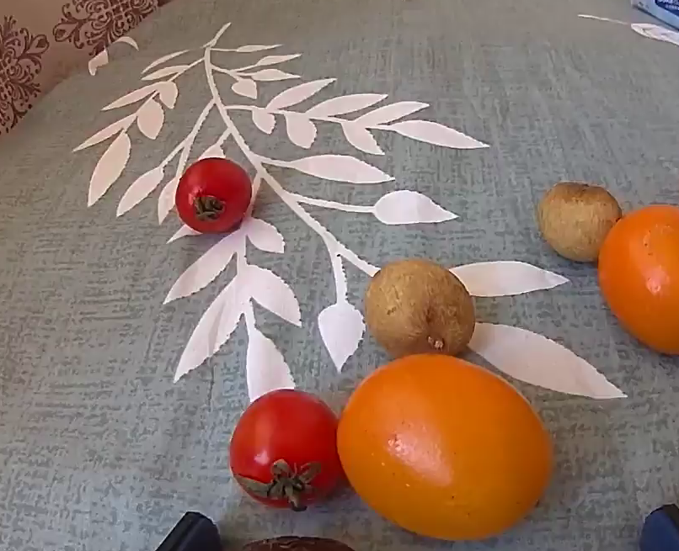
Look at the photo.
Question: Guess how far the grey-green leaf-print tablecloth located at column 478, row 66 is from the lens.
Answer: 0.256 m or so.

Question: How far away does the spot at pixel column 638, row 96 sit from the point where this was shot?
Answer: The spot at pixel column 638, row 96 sits about 0.223 m away.

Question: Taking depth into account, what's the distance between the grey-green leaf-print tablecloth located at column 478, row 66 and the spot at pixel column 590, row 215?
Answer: I get 0.152 m.

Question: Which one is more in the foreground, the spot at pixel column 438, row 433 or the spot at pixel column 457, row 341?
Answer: The spot at pixel column 438, row 433, I think.

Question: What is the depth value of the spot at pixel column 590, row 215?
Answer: Approximately 0.137 m.

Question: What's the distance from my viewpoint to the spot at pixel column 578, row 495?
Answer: About 0.101 m from the camera.

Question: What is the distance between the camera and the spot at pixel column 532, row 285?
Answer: The depth is 0.148 m.

